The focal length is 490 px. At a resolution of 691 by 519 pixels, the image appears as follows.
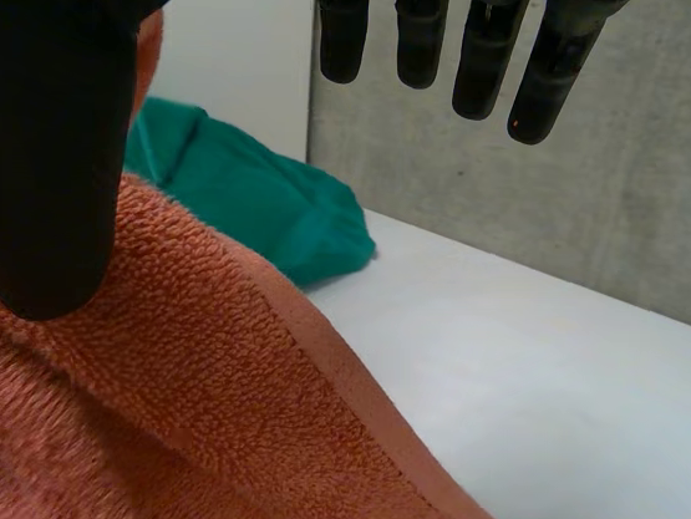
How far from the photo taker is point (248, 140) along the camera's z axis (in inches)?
26.01

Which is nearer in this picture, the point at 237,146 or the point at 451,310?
the point at 451,310

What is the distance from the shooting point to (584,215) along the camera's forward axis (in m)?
0.590

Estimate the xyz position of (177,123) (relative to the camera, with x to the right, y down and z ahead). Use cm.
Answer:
(-21.5, -17.4, 61.3)

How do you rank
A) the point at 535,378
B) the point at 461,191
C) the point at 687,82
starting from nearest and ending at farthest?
the point at 535,378, the point at 687,82, the point at 461,191

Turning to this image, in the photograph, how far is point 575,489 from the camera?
0.286 meters

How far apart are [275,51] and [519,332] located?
2.153 ft

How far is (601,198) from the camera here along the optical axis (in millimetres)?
571

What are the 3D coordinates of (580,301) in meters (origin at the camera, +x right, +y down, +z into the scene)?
(0.262, 0.047, 0.557)

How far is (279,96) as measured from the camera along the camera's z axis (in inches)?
35.13

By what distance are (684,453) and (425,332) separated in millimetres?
200

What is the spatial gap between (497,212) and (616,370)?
1.001ft

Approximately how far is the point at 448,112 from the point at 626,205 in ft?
0.892

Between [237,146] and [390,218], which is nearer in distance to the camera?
[237,146]

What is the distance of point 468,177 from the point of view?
27.69 inches

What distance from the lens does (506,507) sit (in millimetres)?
270

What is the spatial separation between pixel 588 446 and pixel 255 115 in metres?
0.743

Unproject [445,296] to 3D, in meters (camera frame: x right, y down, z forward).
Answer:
(0.106, 0.040, 0.532)

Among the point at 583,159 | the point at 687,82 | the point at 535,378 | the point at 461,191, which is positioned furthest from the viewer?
the point at 461,191

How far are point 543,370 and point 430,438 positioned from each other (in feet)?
0.474

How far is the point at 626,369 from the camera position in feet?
1.385

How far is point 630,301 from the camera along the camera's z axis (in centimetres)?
56.8

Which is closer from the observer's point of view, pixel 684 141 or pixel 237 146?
pixel 684 141
